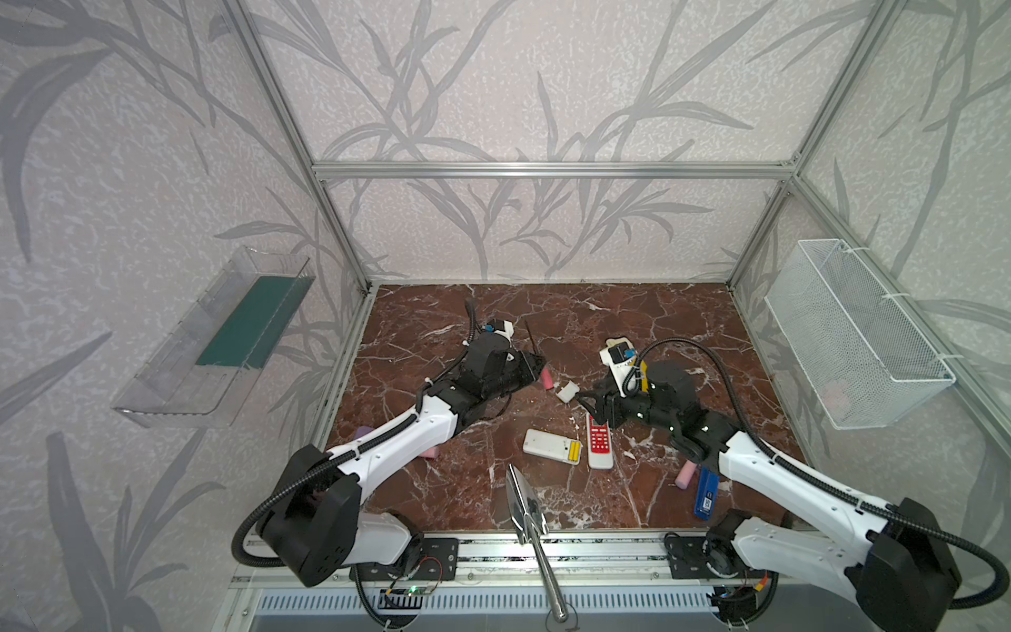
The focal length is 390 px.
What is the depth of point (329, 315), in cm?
110.8
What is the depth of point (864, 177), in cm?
80.5
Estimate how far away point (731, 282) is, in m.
1.27
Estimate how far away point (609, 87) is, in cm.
85.3
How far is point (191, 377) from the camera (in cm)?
64.6
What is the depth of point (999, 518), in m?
0.57
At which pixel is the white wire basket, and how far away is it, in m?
(864, 358), 0.648 m
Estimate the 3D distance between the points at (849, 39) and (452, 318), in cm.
110.9
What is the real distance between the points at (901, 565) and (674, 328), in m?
0.78
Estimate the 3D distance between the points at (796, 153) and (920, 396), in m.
0.61
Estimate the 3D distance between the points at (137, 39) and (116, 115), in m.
0.13
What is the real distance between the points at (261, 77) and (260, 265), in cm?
38.0
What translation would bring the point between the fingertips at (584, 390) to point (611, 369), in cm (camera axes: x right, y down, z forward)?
3.8, -5.4, -8.4
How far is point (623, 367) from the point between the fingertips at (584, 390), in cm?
12.1
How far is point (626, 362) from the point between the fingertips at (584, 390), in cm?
13.3
